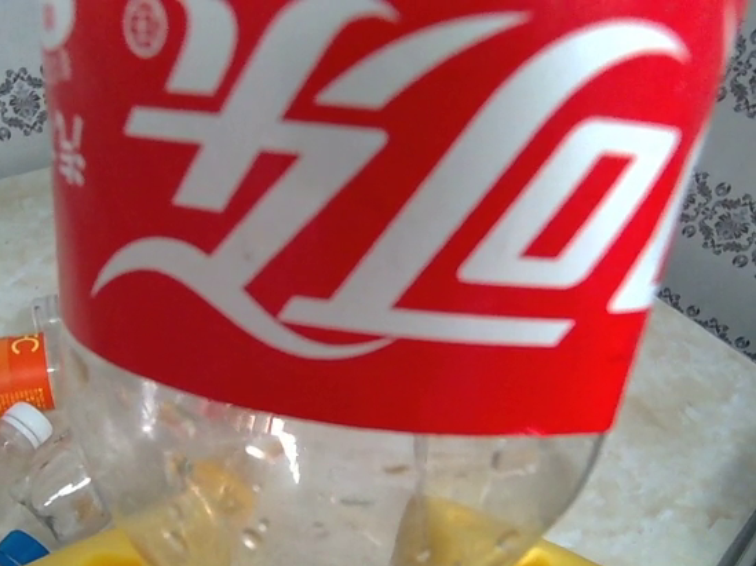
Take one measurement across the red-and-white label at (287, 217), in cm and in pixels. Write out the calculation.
True span: about 6.1 cm
Endpoints: (57, 217), (674, 217)
Apparent span = 674 - 57 = 617 px
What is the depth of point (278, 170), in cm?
4.5
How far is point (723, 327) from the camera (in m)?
0.622
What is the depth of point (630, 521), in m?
0.408
